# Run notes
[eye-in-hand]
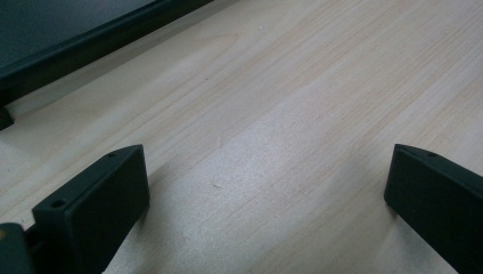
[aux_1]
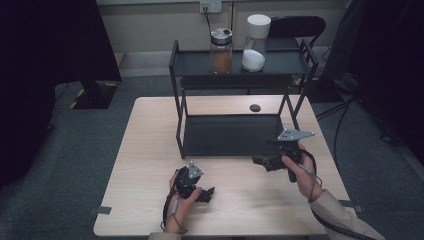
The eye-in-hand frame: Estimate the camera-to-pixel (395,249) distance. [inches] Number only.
4.1
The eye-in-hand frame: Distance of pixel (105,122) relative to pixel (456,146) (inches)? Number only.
7.1
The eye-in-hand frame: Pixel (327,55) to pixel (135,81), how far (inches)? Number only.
4.6
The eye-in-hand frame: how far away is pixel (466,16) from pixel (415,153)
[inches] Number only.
6.3
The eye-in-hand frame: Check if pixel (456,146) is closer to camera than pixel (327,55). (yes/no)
Yes
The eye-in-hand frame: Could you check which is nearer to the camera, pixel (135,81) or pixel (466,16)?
pixel (135,81)
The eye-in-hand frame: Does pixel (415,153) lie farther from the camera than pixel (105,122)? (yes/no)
No
